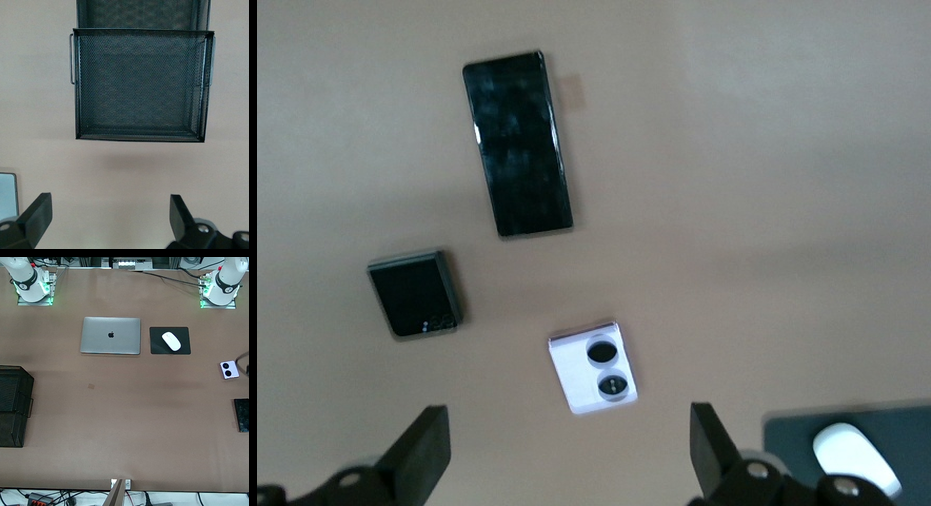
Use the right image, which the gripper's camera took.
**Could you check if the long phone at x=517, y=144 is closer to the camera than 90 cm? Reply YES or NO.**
YES.

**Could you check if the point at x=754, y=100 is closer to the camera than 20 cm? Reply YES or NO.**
NO.

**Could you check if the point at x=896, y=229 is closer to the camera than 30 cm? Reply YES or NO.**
NO.

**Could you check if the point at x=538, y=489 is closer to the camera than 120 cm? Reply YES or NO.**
YES.

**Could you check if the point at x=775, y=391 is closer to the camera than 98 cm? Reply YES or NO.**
YES.

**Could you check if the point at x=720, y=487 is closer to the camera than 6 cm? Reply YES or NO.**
NO.

